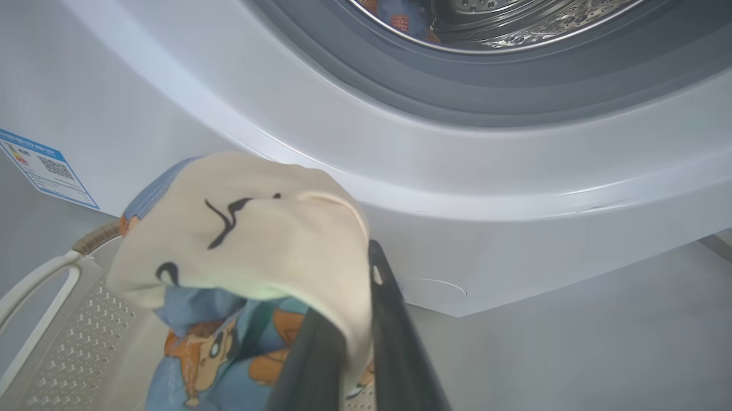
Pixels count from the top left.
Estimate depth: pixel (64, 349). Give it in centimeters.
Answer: Maybe 20.3 cm.
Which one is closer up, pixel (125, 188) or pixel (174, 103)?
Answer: Looks like pixel (174, 103).
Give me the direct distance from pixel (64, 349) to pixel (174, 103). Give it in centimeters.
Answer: I'd say 21.8 cm.
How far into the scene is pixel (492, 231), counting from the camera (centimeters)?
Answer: About 23.9 cm from the camera.
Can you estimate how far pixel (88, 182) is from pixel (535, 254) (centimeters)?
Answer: ~43.4 cm
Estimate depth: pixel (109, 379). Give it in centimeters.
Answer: Depth: 25.8 cm.
